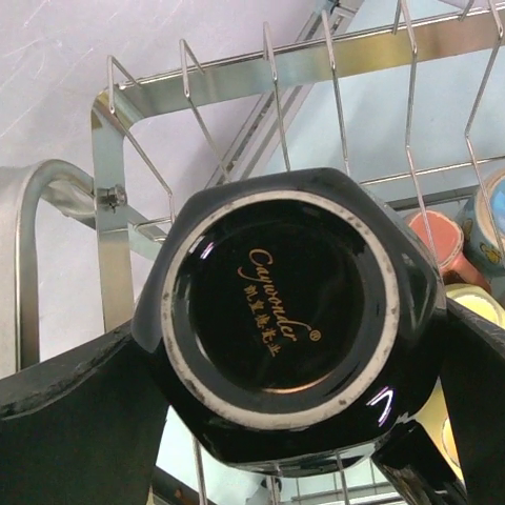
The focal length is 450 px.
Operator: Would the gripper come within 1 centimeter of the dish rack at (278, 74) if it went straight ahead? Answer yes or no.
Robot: no
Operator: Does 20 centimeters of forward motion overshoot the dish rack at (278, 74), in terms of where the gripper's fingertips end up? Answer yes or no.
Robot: yes
